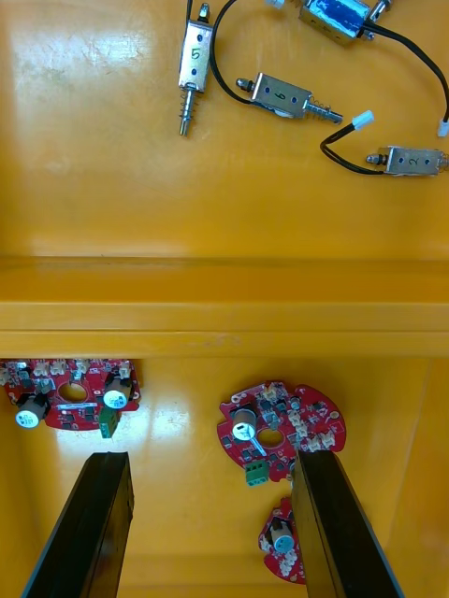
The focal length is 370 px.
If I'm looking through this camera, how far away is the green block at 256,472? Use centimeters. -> 27.2 centimeters
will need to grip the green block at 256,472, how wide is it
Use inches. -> 0.7 inches
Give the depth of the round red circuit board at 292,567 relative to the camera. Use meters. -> 0.304 meters
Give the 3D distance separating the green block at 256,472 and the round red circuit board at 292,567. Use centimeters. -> 10.7 centimeters
